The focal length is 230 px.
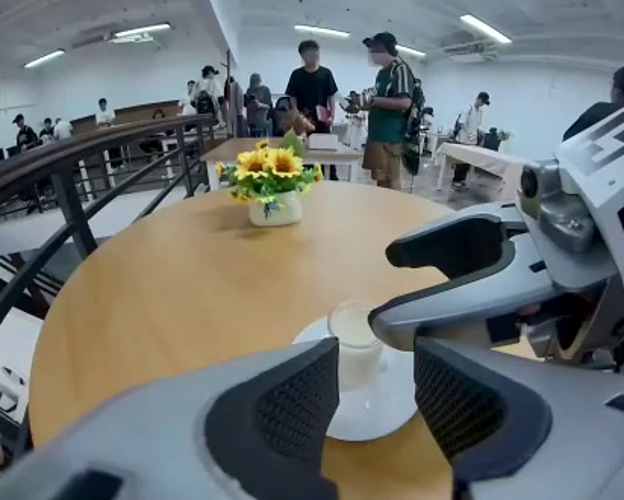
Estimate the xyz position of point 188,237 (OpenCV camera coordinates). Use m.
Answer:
(-0.275, -0.024, 0.505)

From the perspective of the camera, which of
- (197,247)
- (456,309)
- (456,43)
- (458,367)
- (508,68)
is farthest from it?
(456,43)

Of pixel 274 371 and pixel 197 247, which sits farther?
pixel 197 247

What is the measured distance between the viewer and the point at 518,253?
0.09m

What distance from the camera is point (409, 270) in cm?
37.5

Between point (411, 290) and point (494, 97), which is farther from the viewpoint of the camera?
point (494, 97)

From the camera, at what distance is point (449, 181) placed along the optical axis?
3.10 meters

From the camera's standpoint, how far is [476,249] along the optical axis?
0.14 m

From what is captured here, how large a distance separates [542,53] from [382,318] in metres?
5.79

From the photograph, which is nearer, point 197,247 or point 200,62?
point 197,247

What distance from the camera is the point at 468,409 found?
0.182 feet

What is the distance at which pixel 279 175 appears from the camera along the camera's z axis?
0.45m

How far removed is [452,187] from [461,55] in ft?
12.42

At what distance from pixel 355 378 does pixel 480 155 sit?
10.075 ft

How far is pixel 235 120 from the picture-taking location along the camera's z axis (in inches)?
96.41

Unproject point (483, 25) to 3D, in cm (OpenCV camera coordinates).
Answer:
(248.6, -364.4, 192.6)

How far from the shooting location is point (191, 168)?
1853 mm

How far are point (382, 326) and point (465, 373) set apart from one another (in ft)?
0.18

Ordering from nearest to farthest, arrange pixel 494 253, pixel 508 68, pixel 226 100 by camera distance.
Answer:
pixel 494 253 → pixel 226 100 → pixel 508 68

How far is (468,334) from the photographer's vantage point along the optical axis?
0.287 ft

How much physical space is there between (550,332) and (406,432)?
15.4 cm

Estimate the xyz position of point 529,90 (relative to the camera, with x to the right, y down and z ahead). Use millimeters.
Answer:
(4199, -3272, 2577)

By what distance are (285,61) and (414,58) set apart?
351.3 cm
